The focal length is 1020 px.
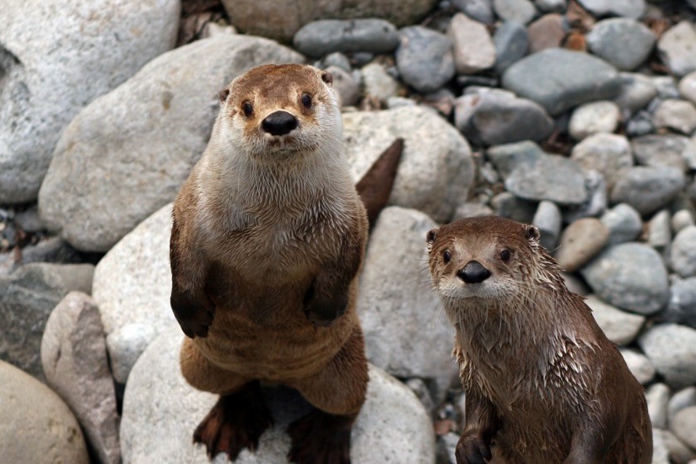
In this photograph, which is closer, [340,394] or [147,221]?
[340,394]

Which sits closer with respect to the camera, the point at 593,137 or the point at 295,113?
the point at 295,113

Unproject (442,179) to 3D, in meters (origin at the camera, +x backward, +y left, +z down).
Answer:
(-4.71, -0.43, -0.24)

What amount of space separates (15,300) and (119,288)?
1.51 feet

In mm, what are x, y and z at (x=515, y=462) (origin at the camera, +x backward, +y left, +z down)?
(-2711, -447, 617)

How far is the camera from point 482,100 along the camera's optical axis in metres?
5.05

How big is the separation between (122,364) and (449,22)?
2.49 metres

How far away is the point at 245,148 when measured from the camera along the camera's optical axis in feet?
9.49

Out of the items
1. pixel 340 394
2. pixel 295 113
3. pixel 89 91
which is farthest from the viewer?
pixel 89 91

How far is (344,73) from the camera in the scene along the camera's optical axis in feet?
16.8

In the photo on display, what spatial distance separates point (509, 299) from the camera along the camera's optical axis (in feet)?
8.11

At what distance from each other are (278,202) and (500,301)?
84cm

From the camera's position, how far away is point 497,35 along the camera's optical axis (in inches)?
209

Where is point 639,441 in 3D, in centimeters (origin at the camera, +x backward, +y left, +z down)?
(-271, -78, 56)

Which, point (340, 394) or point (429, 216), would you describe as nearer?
point (340, 394)

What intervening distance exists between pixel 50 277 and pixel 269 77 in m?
2.09

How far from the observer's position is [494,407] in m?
2.65

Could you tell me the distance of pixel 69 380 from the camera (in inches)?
167

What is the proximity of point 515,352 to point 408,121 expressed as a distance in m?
2.42

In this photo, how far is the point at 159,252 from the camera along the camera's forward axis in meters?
4.58

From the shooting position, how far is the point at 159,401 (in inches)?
157

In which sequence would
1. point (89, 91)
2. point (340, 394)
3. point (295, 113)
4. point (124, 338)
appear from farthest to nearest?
point (89, 91), point (124, 338), point (340, 394), point (295, 113)

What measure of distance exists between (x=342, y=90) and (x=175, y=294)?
2161 mm
